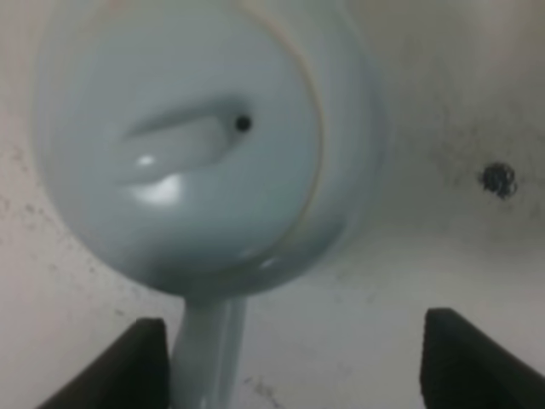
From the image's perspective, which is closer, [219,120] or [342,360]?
[219,120]

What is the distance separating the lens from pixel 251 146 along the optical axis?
83 mm

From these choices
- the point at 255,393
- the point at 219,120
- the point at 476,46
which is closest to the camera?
the point at 219,120

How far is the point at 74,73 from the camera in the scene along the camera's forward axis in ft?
0.280

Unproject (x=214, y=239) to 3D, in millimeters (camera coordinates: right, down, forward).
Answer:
(-10, 6, 86)

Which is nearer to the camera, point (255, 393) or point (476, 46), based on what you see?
point (476, 46)

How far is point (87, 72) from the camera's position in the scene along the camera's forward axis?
0.085 metres

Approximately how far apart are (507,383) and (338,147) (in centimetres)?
8.7

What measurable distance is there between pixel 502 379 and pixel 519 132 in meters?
0.087

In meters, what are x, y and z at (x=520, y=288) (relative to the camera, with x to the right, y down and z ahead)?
(0.076, 0.026, 0.163)

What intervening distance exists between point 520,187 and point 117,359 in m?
0.122

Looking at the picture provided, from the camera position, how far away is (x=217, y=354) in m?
0.180

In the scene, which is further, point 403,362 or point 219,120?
point 403,362

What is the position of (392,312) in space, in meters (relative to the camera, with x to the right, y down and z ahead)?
(0.039, 0.035, 0.169)

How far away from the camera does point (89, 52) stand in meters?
0.085

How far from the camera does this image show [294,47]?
0.149m

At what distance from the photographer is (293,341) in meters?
0.176

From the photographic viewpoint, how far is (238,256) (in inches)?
3.50

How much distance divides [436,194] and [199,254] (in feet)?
0.307

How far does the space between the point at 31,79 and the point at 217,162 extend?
10.7 centimetres

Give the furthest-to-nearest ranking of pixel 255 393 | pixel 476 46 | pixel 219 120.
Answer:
pixel 255 393 → pixel 476 46 → pixel 219 120

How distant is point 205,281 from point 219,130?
2.8cm

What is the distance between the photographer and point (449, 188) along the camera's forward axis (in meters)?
0.157
